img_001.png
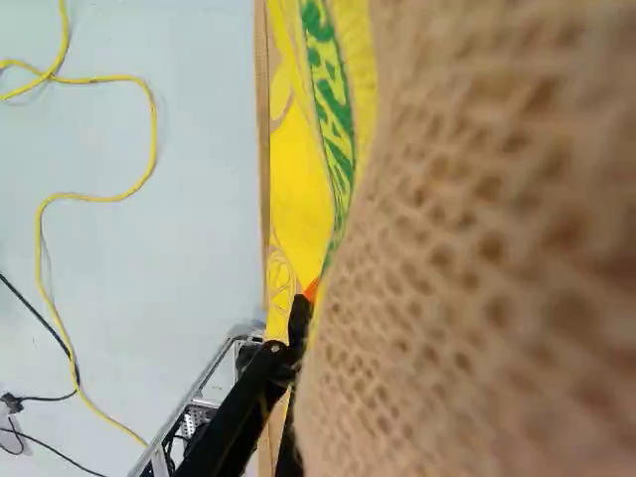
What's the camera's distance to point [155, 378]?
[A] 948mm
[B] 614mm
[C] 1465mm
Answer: A
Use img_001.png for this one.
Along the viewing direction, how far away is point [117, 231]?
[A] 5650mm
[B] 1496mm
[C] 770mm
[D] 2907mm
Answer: C
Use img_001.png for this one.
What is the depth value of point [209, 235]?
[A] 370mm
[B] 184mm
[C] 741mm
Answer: C
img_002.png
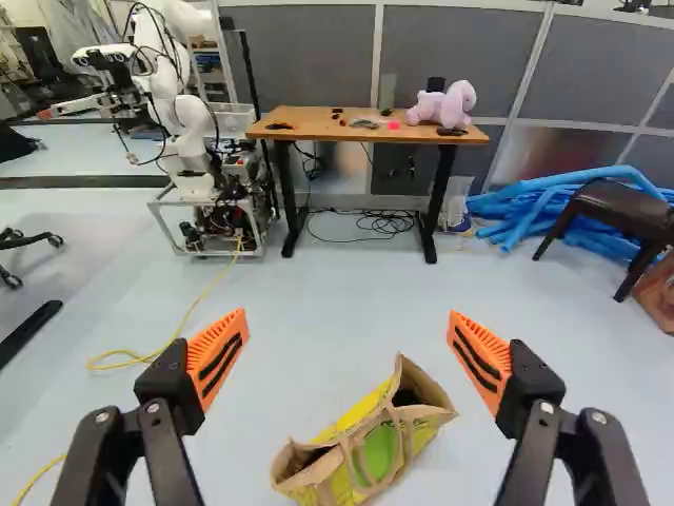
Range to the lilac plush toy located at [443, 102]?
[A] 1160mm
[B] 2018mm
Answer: A
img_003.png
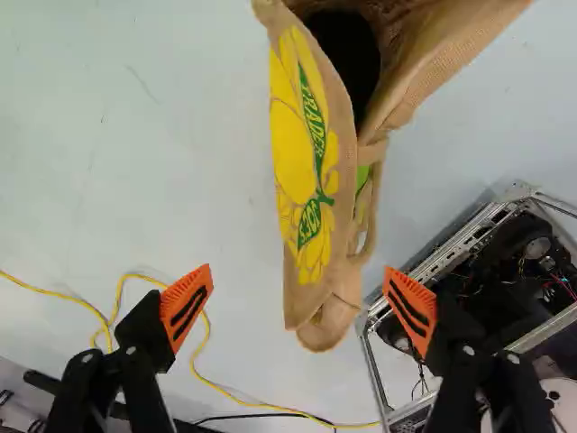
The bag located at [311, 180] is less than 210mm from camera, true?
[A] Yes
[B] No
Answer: B
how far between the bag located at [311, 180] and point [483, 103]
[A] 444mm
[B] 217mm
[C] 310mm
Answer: A
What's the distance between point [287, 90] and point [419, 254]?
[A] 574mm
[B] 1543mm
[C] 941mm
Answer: A
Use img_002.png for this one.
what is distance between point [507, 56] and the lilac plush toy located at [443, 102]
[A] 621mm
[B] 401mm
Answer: A
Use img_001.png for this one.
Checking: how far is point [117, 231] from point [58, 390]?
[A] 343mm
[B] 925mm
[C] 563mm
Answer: B
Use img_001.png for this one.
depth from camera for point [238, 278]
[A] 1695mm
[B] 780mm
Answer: B
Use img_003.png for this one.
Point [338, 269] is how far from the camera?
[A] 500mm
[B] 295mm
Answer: B
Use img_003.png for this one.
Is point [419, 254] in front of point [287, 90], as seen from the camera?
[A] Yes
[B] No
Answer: B
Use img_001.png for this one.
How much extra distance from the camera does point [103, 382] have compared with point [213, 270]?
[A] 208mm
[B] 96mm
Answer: A
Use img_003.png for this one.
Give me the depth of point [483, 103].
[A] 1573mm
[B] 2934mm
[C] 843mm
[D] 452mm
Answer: D
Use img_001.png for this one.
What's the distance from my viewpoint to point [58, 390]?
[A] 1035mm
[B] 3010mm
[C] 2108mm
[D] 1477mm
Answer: A
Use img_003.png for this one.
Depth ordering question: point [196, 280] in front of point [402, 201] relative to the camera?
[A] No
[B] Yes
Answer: B
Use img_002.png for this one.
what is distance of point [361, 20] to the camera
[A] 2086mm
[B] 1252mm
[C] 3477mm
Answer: B
